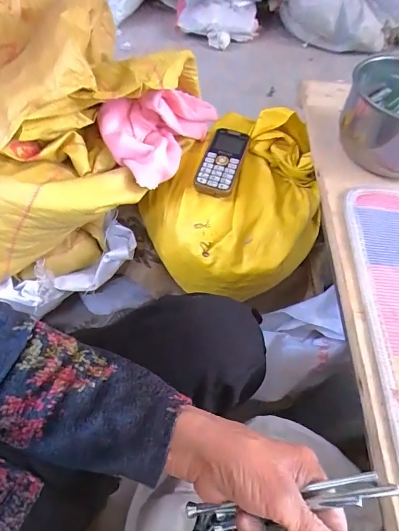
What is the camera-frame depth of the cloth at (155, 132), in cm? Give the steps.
Edge pixels: (213, 106), (136, 183)
Real span across the view ≈ 16.4 cm
Span in the image = √((213 - 136)² + (183 - 106)²) = 109 px
Focal length ≈ 350 px
Depth = focal length × real span / span in the image = 350 × 16.4 / 109 = 52.7 cm
